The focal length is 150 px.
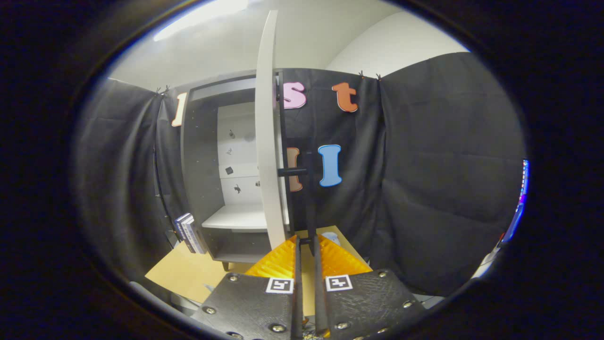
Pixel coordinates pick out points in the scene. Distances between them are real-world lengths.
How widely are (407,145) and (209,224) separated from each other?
124.4cm

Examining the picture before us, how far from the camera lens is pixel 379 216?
118.0 cm

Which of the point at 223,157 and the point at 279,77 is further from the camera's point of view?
the point at 223,157

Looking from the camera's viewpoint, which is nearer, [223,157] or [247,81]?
[247,81]

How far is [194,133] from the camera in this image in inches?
19.22

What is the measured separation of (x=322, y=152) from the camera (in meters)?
1.045

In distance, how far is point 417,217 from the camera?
2.627 feet

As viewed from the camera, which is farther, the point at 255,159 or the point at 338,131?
the point at 338,131

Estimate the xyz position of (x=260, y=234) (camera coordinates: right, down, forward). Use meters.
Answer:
(-0.245, 0.371, 0.769)

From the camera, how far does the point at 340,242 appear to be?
2.765 feet

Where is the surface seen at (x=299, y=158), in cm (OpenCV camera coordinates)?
(-3.8, -12.7, 99.5)

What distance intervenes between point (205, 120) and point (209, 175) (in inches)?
11.99

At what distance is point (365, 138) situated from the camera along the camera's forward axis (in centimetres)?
107.0

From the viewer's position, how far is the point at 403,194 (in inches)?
37.18

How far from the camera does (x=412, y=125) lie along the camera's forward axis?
81.3 cm

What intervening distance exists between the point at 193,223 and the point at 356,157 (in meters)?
1.185

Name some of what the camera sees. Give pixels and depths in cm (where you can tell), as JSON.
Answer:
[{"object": "pale shelf", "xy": [233, 218], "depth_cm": 56.7}, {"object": "open grey cabinet", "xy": [208, 156], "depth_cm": 62.5}, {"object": "tall grey cabinet door", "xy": [269, 142]}, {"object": "thin black vertical handle bar", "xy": [308, 208]}, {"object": "tan desk", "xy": [184, 274]}]

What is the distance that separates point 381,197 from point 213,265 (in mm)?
1313
